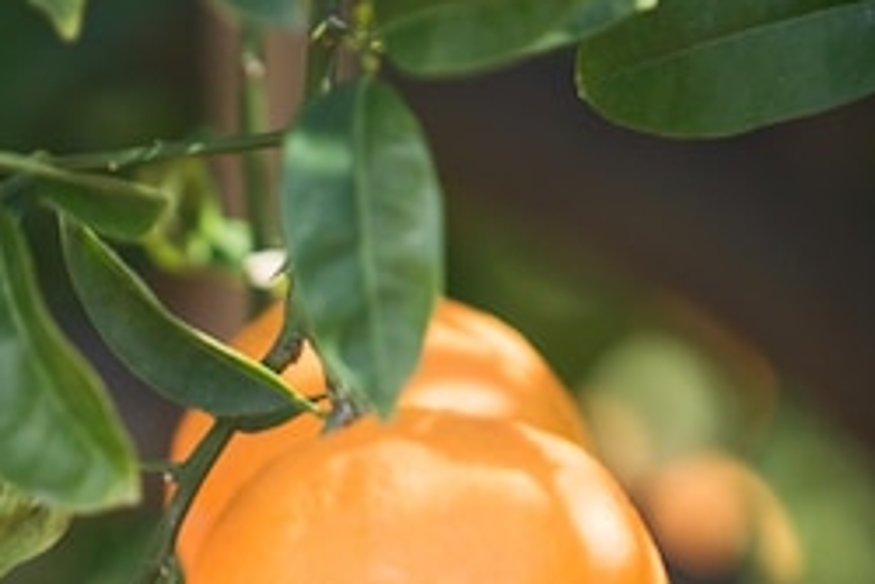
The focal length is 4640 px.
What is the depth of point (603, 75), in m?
0.749
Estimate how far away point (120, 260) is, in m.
0.729
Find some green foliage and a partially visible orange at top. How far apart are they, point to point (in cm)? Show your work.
Green foliage: pixel (362, 236), depth ≈ 67.4 cm
Partially visible orange at top: pixel (435, 382), depth ≈ 78.0 cm
Offset across the image ≈ 2.4 cm
Depth offset = 78.0 - 67.4 = 10.6 cm
Straight-line distance = √(offset across the image² + depth offset²) = √(2.4² + 10.6²) = 10.9 cm
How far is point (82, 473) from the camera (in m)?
0.690
